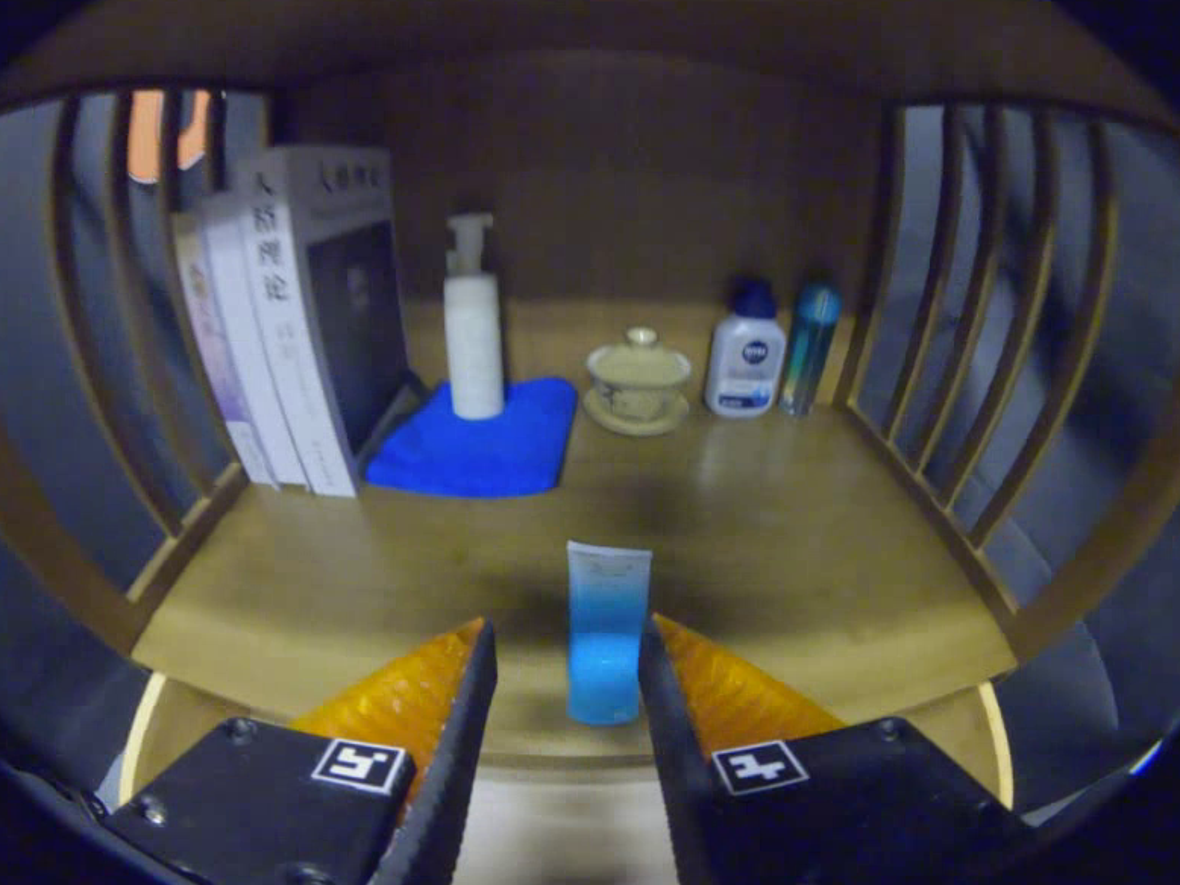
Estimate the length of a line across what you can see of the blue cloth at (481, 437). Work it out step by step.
Real size: about 13.3 cm
Edge pixels: (389, 437), (568, 437)
Apparent size = 568 - 389 = 179 px
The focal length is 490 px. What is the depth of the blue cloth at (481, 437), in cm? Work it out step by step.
Distance from the camera = focal length * real size / apparent size = 490 * 13.3 / 179 = 36.4 cm
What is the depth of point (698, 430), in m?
0.403
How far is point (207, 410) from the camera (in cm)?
27.2
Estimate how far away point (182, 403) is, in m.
0.244
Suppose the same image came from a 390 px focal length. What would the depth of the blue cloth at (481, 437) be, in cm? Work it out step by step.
Distance from the camera = focal length * real size / apparent size = 390 * 13.3 / 179 = 29.0 cm
